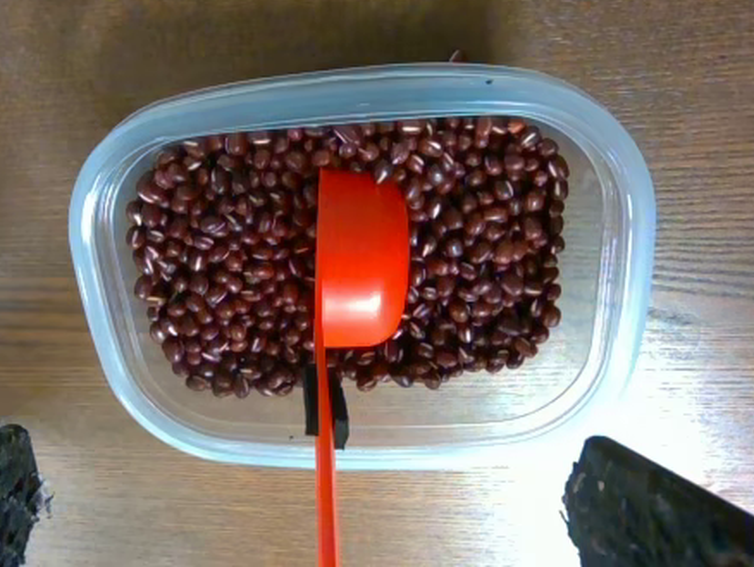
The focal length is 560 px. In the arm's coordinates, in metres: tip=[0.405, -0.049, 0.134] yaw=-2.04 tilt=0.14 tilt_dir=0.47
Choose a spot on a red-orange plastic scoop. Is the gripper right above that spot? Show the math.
Red-orange plastic scoop: at (362, 250)
Where the gripper would land: (339, 286)
Error right in the image ~ 0.007 m
Error up in the image ~ 0.011 m
Image right, in the arm's axes = (cos(yaw), sin(yaw)) = (cos(-2.04), sin(-2.04)) = (-0.452, -0.892)
Image up, in the arm's axes = (-sin(yaw), cos(yaw)) = (0.892, -0.452)
Move = error right * image right + error up * image up = 0.007 * (-0.452, -0.892) + 0.011 * (0.892, -0.452) = (0.007, -0.011) m
Goal = tip + move = (0.405, -0.049) + (0.007, -0.011) = (0.412, -0.060) m
Distance to move = sqrt(0.007**2 + (-0.011)**2) = 0.013 m
Lined up (within 0.02 m)? 0.013 < 0.02, so yes
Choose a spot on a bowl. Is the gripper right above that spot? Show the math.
Bowl: at (462, 426)
Where the gripper would land: (339, 286)
Error right in the image ~ 0.041 m
Error up in the image ~ -0.048 m
Image right, in the arm's axes = (cos(yaw), sin(yaw)) = (cos(-2.04), sin(-2.04)) = (-0.452, -0.892)
Image up, in the arm's axes = (-sin(yaw), cos(yaw)) = (0.892, -0.452)
Move = error right * image right + error up * image up = 0.041 * (-0.452, -0.892) + (-0.048) * (0.892, -0.452) = (-0.061, -0.015) m
Goal = tip + move = (0.405, -0.049) + (-0.061, -0.015) = (0.344, -0.064) m
Distance to move = sqrt((-0.061)**2 + (-0.015)**2) = 0.063 m
Lined up (within 0.02 m)? 0.063 >= 0.02, so no
